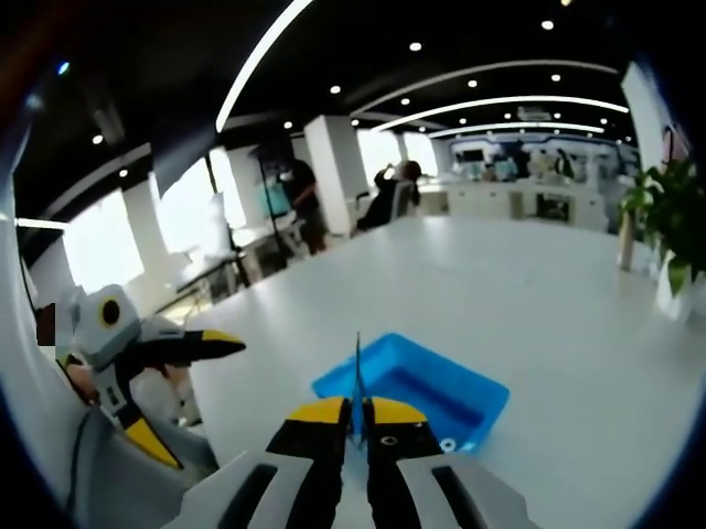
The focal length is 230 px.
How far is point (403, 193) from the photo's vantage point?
1.708 meters

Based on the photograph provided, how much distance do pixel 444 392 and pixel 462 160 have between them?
5820 millimetres

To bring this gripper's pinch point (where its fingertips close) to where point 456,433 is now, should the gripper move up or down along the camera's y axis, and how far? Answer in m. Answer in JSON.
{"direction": "down", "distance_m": 0.094}

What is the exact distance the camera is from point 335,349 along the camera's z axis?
0.370m

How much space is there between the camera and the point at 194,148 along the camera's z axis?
583 mm

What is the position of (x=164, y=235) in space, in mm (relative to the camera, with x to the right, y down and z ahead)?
(-3174, -783, 2882)

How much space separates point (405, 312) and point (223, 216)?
0.716m

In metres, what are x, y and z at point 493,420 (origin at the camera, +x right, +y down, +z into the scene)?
(0.115, 0.115, 0.146)

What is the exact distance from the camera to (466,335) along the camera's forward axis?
0.326 meters

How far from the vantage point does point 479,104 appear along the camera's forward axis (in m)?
3.185

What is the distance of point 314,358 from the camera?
0.360 meters

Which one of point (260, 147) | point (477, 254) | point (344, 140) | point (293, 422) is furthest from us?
point (344, 140)

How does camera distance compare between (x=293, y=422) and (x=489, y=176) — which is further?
(x=489, y=176)

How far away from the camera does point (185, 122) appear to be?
54.9 cm

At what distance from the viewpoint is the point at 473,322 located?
349 millimetres

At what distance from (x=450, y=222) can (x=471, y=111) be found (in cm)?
508.4

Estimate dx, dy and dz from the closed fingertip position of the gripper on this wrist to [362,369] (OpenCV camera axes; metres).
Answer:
(0.004, 0.045, 0.146)

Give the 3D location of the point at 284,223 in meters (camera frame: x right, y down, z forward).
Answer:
(-0.766, -0.631, 2.363)

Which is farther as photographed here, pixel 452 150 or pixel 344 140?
pixel 452 150

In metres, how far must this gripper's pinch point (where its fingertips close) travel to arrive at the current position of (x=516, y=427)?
0.194

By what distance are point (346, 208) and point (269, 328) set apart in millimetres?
3875

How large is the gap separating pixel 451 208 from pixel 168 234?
4309 millimetres

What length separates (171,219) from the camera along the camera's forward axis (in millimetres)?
2905

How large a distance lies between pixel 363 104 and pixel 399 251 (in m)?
4.219

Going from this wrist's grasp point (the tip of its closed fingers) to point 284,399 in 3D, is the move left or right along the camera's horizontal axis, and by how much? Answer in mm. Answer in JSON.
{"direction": "left", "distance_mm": 104}

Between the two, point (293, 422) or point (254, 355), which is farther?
point (254, 355)

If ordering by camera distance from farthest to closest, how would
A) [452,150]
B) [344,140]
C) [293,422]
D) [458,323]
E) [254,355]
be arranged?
1. [452,150]
2. [344,140]
3. [254,355]
4. [458,323]
5. [293,422]
